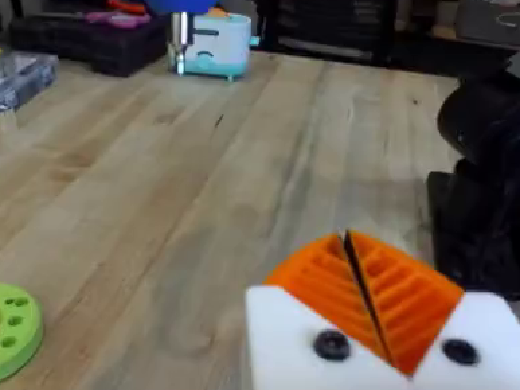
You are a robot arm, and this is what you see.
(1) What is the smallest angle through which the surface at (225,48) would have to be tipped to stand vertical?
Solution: 1 deg
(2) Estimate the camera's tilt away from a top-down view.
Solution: 58 deg
